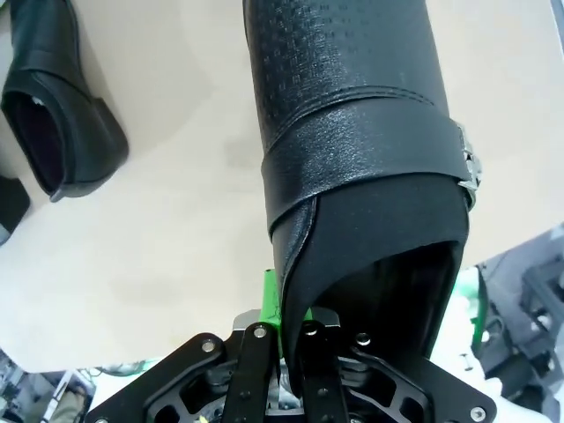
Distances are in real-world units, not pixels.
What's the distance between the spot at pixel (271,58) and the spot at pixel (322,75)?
Estimated: 2.1 centimeters.

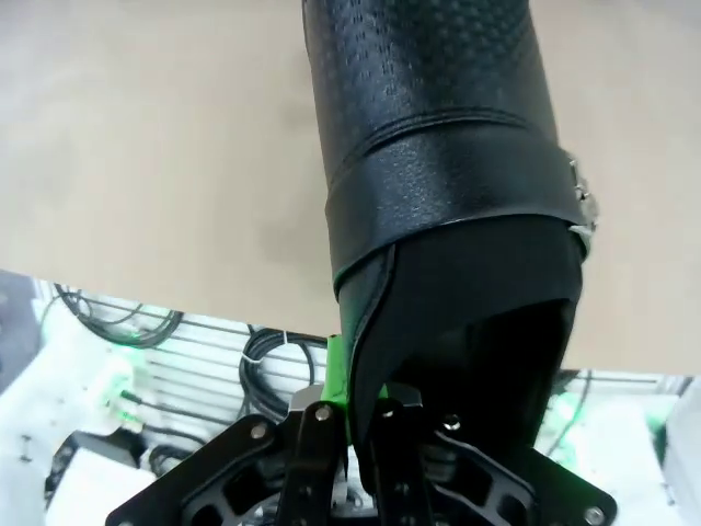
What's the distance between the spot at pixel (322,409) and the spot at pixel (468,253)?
Estimated: 6.0 centimeters.

